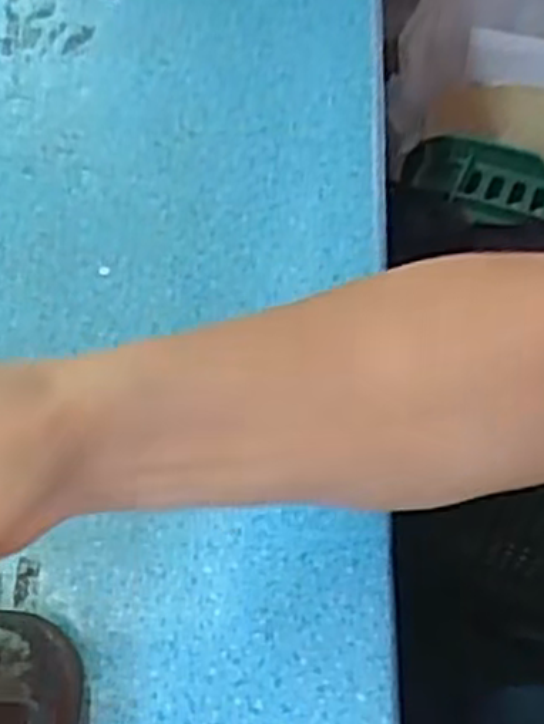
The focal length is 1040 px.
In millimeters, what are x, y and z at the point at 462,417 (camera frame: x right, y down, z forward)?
(58, 18, 330)

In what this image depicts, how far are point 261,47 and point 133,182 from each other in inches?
4.59

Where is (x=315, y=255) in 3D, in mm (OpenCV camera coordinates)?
(19, -46, 481)

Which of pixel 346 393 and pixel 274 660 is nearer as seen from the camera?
pixel 346 393

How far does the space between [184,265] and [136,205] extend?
0.043m

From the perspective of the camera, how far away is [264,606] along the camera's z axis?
37.0cm

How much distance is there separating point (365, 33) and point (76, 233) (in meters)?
0.192

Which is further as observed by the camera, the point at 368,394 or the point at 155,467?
the point at 368,394

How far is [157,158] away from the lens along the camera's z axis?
0.517 m

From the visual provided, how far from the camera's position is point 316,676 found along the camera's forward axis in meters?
0.357

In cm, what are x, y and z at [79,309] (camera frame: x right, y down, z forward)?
(-8.4, -2.2, 46.0)

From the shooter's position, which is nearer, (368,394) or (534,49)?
(368,394)

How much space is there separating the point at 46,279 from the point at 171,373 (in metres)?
0.204

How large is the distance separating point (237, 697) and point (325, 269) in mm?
204

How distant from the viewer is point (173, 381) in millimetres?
282

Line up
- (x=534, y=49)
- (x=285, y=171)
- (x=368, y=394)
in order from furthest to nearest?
1. (x=534, y=49)
2. (x=285, y=171)
3. (x=368, y=394)

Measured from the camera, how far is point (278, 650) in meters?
0.360

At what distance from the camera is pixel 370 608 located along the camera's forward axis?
0.379 metres

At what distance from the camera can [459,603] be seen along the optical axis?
63.3 cm

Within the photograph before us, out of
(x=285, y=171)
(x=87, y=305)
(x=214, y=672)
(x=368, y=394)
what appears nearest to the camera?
(x=368, y=394)

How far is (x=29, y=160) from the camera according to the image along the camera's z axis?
1.685ft

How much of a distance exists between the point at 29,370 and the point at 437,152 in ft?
1.760

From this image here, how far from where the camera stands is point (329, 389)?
305 millimetres
